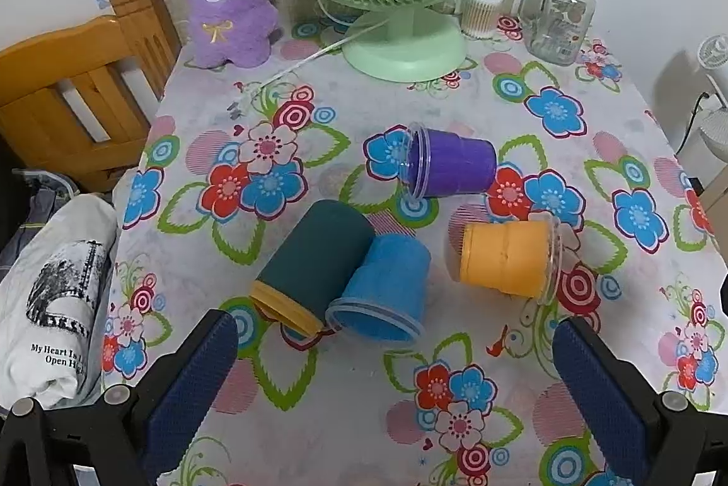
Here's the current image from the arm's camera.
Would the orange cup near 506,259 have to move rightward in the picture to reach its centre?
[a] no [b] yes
a
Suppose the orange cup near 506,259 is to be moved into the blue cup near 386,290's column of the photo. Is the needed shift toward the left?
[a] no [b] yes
b
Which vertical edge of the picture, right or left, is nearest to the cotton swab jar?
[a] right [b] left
a
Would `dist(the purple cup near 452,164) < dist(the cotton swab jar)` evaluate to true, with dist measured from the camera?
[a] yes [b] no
a
